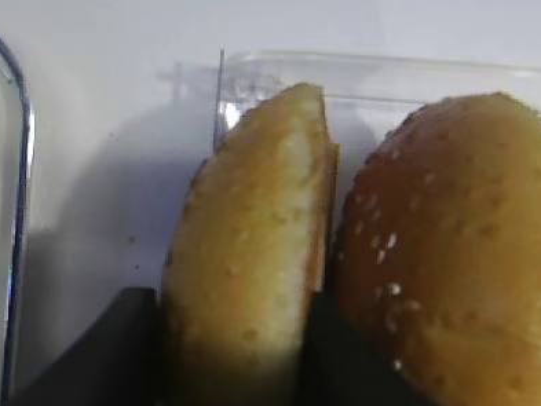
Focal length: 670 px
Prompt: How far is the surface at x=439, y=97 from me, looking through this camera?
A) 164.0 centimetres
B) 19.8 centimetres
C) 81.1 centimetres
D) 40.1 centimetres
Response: B)

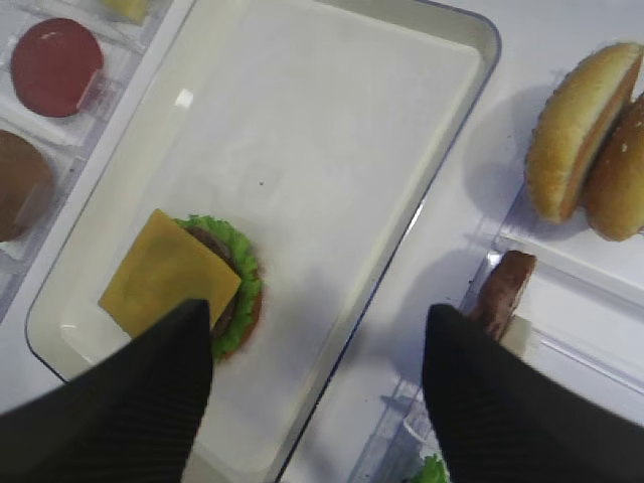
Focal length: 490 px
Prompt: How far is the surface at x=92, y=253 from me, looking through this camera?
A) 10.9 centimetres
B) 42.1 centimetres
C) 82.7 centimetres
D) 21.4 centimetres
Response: B)

